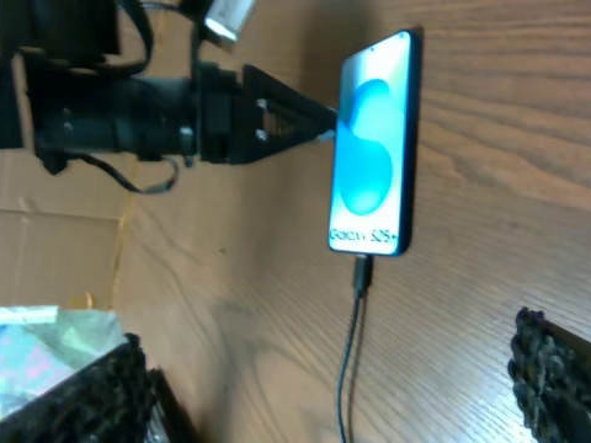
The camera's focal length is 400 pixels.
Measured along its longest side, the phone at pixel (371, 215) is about 15.5 centimeters.
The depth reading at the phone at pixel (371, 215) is 28.1 centimeters.
